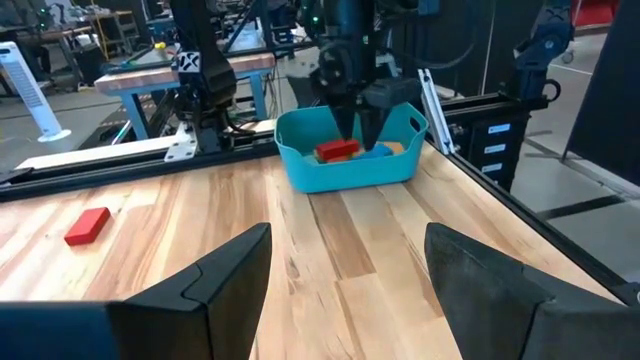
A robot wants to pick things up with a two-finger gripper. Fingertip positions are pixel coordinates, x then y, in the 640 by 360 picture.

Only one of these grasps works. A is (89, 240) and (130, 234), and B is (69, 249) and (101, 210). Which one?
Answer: B

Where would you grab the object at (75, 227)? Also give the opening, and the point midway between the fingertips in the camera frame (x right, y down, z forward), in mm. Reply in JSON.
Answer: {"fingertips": [[55, 239], [115, 228]], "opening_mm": 73, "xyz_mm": [-304, 66, 413]}

